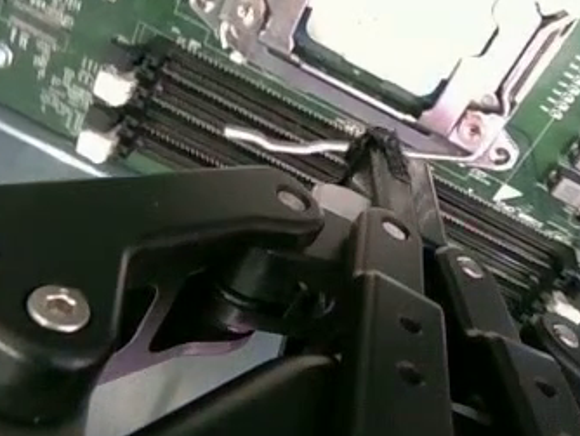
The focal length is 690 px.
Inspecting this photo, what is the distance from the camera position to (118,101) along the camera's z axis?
19.8 centimetres

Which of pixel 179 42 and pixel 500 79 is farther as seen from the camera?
pixel 179 42

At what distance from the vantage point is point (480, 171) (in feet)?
0.67

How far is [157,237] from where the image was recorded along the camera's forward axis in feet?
0.31

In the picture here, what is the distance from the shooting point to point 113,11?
0.20 m

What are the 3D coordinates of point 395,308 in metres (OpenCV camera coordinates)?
(0.015, 0.013, 0.095)

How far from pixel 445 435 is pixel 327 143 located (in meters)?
0.14

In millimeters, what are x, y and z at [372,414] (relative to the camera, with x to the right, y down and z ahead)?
(9, 21, 74)

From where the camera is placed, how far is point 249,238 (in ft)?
0.35

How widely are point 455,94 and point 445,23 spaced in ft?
0.07

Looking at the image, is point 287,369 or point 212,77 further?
point 212,77

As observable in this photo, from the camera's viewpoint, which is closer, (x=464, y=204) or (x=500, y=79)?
(x=500, y=79)

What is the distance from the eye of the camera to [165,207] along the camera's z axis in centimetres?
10.0

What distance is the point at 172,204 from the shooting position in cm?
10.1

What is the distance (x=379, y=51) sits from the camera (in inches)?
7.21

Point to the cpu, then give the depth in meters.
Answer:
[417,0], 0.175 meters

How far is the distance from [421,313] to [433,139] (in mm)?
110

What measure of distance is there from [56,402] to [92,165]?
0.527ft

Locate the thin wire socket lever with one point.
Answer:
[290, 146]
